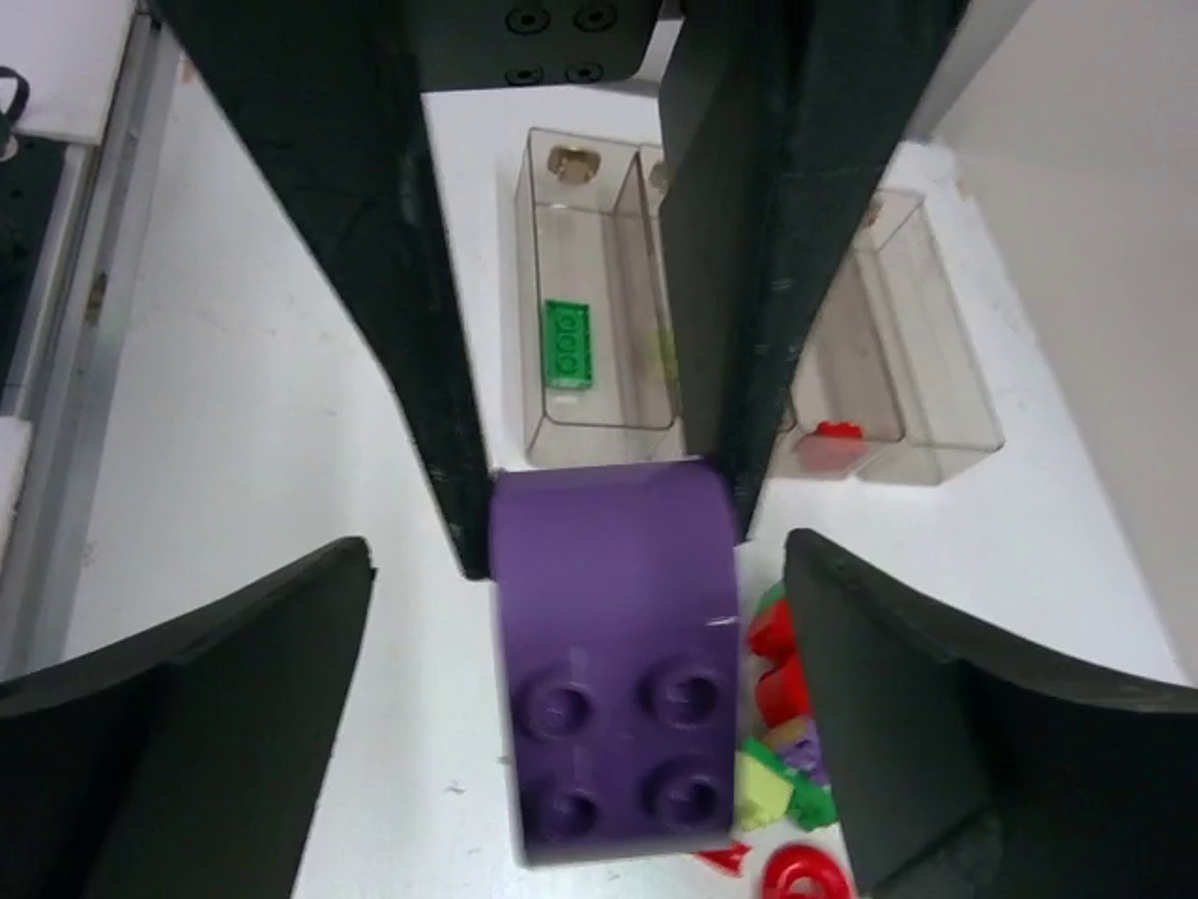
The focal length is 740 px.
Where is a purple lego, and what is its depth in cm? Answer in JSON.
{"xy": [613, 572], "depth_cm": 9.8}
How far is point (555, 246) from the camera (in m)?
0.544
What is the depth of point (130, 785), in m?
0.075
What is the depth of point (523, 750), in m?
0.098
